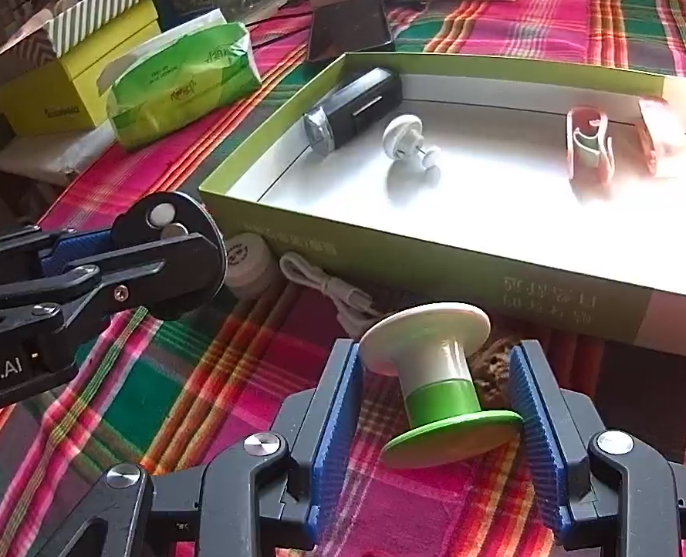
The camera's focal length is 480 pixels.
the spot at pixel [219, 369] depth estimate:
202mm
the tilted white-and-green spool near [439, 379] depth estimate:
105mm
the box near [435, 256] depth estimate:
164mm
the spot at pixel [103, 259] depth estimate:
135mm
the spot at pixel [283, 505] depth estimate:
75mm
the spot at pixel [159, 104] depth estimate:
354mm
